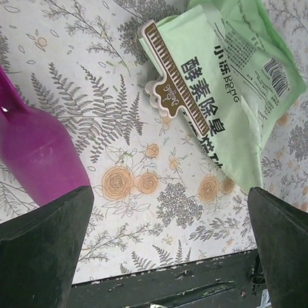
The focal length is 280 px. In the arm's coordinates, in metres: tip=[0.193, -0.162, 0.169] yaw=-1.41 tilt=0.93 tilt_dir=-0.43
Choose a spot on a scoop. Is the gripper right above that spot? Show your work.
Scoop: pixel (29, 148)
Where the gripper would land: (81, 159)
Offset right in the picture ≈ -0.046 m
Offset up in the picture ≈ 0.016 m
Picture right, in the arm's axes = (cos(yaw), sin(yaw)) = (cos(-1.41), sin(-1.41)) = (0.160, -0.987)
Picture up, in the arm's axes = (-sin(yaw), cos(yaw)) = (0.987, 0.160)
Move = offset right · picture right + offset up · picture up = -0.046 · (0.160, -0.987) + 0.016 · (0.987, 0.160) = (0.008, 0.048) m
Goal = tip + move = (0.193, -0.162) + (0.008, 0.048) = (0.201, -0.114) m
Distance to move = √(0.008² + 0.048²) = 0.049 m
Lined up (within 0.02 m)? 0.049 ≥ 0.02, so no
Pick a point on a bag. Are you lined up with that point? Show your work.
Bag: pixel (235, 83)
Where the gripper would land: (81, 159)
Offset right in the picture ≈ 0.194 m
Offset up in the picture ≈ 0.084 m
Picture right, in the arm's axes = (cos(yaw), sin(yaw)) = (cos(-1.41), sin(-1.41)) = (0.160, -0.987)
Picture up, in the arm's axes = (-sin(yaw), cos(yaw)) = (0.987, 0.160)
Move = offset right · picture right + offset up · picture up = 0.194 · (0.160, -0.987) + 0.084 · (0.987, 0.160) = (0.114, -0.178) m
Goal = tip + move = (0.193, -0.162) + (0.114, -0.178) = (0.307, -0.340) m
Distance to move = √(0.114² + (-0.178)²) = 0.211 m
Lined up (within 0.02 m)? 0.211 ≥ 0.02, so no
